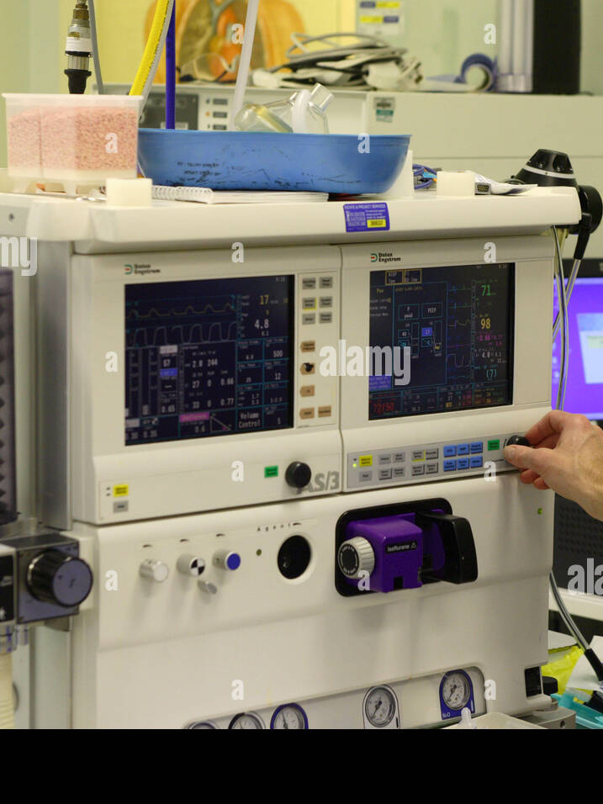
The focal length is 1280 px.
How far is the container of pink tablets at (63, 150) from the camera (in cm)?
122.9
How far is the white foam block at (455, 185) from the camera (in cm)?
142.1
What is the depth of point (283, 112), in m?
1.362
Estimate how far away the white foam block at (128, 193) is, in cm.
116.0
